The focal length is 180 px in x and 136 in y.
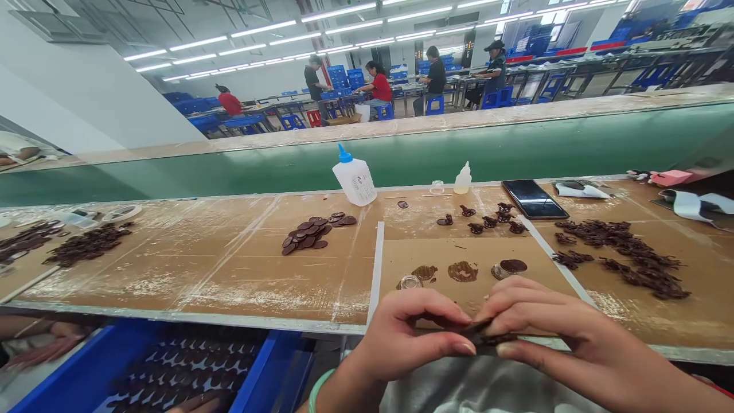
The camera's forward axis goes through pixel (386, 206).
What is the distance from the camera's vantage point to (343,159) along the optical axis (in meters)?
0.39

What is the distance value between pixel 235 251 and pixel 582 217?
0.77 meters

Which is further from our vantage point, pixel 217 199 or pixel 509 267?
pixel 217 199

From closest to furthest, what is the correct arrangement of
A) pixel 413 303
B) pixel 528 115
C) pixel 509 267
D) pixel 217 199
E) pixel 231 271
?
pixel 413 303
pixel 509 267
pixel 231 271
pixel 217 199
pixel 528 115

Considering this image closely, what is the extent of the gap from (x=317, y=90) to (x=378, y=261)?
411.1 centimetres

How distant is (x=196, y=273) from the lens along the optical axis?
1.277 ft

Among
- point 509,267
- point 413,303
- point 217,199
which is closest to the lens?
point 413,303

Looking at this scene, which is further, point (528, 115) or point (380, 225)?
point (528, 115)

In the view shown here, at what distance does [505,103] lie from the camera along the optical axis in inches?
138.32

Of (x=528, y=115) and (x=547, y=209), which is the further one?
(x=528, y=115)

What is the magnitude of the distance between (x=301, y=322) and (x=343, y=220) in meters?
0.26

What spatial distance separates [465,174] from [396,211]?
0.661ft

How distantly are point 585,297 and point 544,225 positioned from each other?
16.7 centimetres

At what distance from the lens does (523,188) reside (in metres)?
0.46

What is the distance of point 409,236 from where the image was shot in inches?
15.26

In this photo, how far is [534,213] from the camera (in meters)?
0.39

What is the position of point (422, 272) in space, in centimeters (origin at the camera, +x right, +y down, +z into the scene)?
(6.3, 15.1, 31.5)

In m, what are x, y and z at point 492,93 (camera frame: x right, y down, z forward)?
(1.819, -2.535, 3.085)

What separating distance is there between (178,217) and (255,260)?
1.467ft

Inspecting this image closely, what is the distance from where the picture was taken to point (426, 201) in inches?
18.79

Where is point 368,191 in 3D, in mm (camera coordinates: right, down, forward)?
(-44, -49, 463)

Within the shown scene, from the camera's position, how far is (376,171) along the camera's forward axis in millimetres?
688

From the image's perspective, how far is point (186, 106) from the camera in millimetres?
7261
